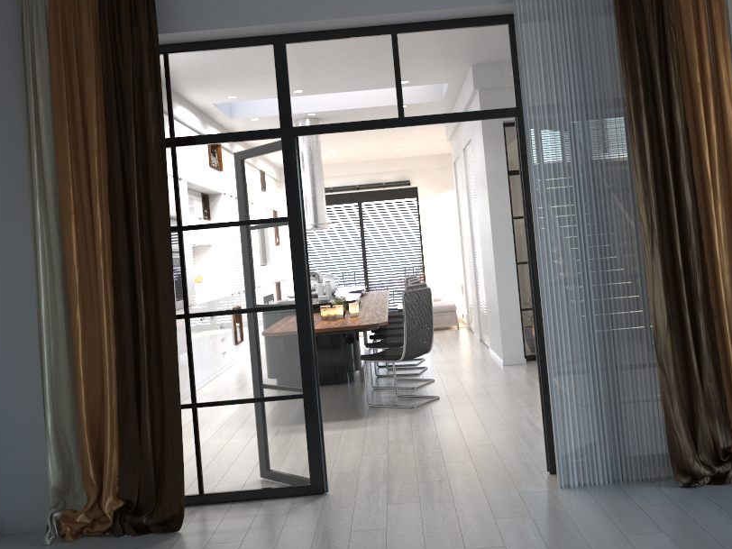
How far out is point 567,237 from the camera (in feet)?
14.4

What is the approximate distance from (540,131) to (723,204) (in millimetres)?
1075

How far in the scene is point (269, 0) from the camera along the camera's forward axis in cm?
444

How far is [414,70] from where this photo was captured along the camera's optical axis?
15.2ft

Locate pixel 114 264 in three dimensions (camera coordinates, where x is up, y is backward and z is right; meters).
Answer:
(0.06, -4.44, -1.38)

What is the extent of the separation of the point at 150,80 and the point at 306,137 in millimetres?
6948

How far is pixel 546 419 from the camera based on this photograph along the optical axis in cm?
467

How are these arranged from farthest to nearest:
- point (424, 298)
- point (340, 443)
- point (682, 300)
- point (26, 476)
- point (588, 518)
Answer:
point (424, 298) > point (340, 443) > point (26, 476) > point (682, 300) > point (588, 518)

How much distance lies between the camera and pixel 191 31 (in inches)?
176

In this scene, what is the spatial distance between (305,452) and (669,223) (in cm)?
243

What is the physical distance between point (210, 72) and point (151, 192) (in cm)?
85

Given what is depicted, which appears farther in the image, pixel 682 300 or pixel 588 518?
pixel 682 300

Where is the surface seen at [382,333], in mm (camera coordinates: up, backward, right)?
(-665, -9162, 192)

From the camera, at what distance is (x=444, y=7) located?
174 inches

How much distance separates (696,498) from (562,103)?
218 centimetres

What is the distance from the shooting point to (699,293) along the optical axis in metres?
4.29

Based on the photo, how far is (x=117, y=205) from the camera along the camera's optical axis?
4401 millimetres

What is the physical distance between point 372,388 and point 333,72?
13.8ft

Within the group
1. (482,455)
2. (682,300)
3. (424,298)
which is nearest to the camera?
(682,300)

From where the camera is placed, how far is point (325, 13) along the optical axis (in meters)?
4.43

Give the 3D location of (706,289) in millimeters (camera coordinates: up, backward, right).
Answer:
(-84, -4316, 1856)

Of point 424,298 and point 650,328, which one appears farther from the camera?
point 424,298
